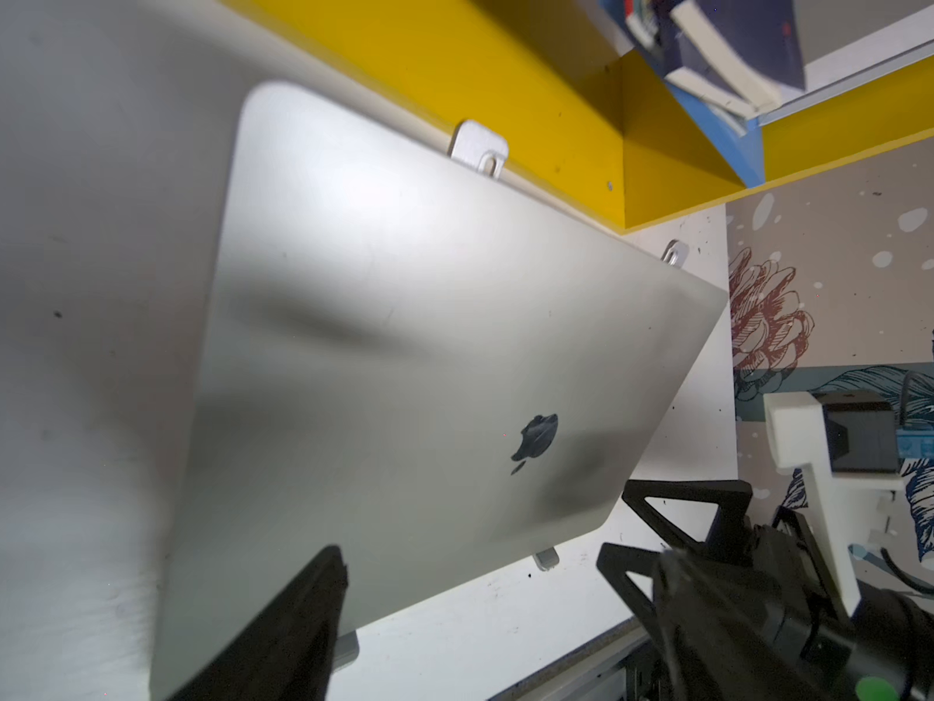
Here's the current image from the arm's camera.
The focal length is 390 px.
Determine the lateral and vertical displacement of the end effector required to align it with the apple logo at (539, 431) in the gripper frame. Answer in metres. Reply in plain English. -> It's 0.019 m right and 0.047 m down.
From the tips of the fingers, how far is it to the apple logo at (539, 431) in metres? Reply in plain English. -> Estimated at 0.118 m.
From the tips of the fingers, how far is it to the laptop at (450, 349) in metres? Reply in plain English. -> Estimated at 0.074 m.
